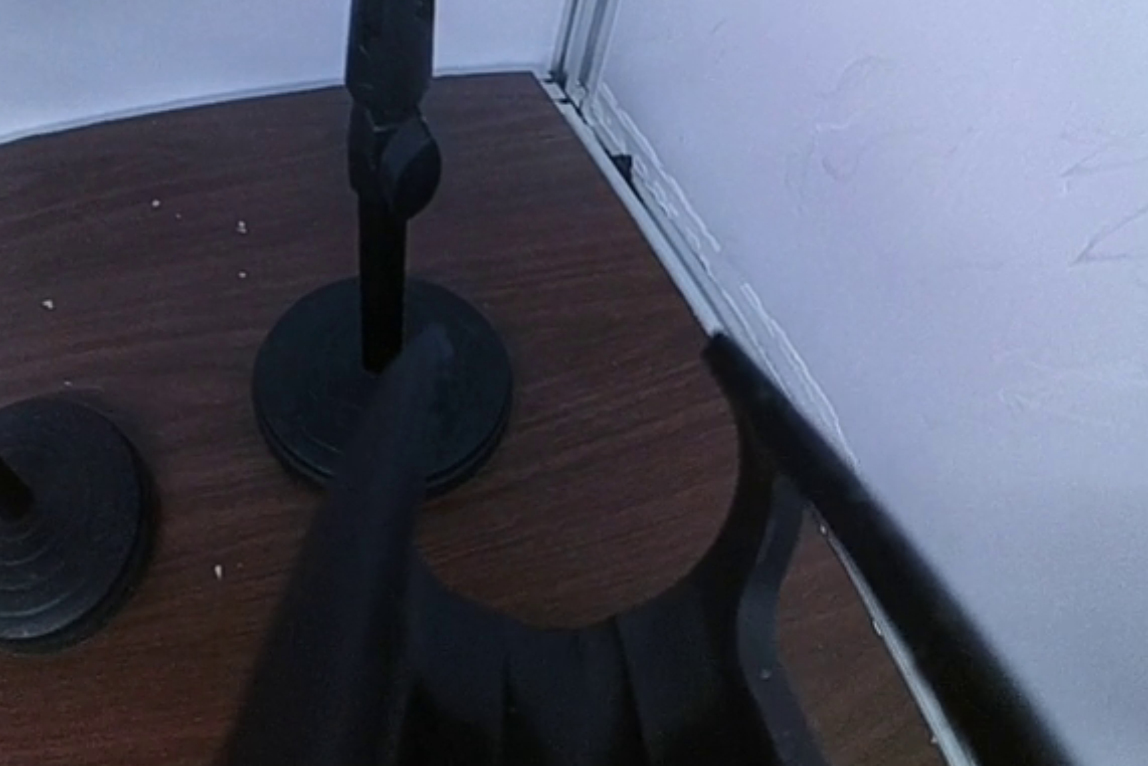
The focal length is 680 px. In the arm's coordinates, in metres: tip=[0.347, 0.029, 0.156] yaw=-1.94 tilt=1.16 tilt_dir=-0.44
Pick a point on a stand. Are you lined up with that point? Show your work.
Stand: at (324, 358)
Going straight down, the gripper lands at: (479, 757)
Gap right in the picture ≈ -0.072 m
Gap up in the picture ≈ 0.153 m
Picture right, in the arm's axes = (cos(yaw), sin(yaw)) = (cos(-1.94), sin(-1.94)) = (-0.361, -0.933)
Picture up, in the arm's axes = (-sin(yaw), cos(yaw)) = (0.933, -0.361)
Move = gap right × picture right + gap up × picture up = -0.072 × (-0.361, -0.933) + 0.153 × (0.933, -0.361) = (0.169, 0.012) m
Goal = tip + move = (0.347, 0.029) + (0.169, 0.012) = (0.516, 0.041) m
Distance to move = √(0.169² + 0.012²) = 0.169 m
Lined up (within 0.02 m)? 0.169 ≥ 0.02, so no
